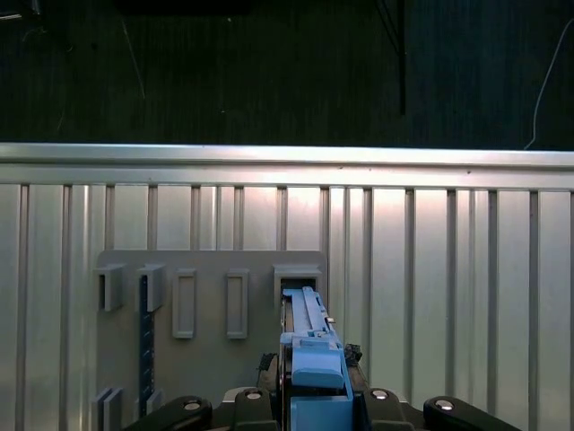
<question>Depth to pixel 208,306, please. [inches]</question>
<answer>Relative to the camera, pixel 208,306 sits at a depth of 12.4 in.</answer>
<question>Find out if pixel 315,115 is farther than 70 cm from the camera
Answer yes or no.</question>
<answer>Yes</answer>
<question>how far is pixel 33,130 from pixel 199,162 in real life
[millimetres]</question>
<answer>The segment joining pixel 199,162 and pixel 33,130 has a length of 1126 mm.</answer>
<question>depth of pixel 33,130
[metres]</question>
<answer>The distance between the lens and pixel 33,130 is 1.139 m.</answer>
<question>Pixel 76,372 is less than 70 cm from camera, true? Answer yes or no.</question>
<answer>Yes</answer>
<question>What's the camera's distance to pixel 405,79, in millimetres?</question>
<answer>In this image, the depth of pixel 405,79 is roughly 1158 mm.</answer>
